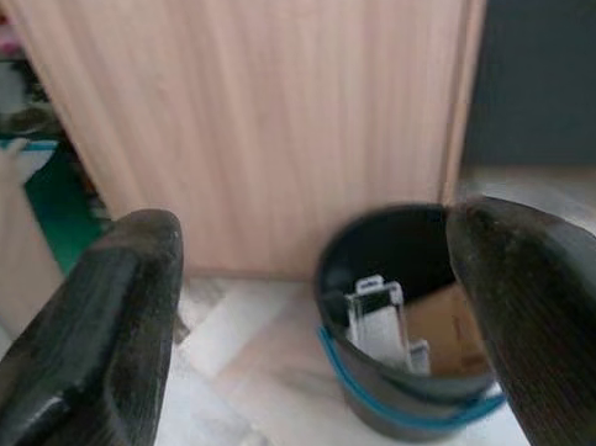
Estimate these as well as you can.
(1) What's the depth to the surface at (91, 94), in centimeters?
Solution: 65.5
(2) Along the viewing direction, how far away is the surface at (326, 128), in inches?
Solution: 25.7
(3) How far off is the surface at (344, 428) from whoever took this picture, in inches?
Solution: 31.5
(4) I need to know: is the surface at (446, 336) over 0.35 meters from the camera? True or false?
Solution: True.
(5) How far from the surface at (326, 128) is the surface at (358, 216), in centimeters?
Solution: 17.3
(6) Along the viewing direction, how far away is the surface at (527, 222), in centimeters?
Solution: 7.8
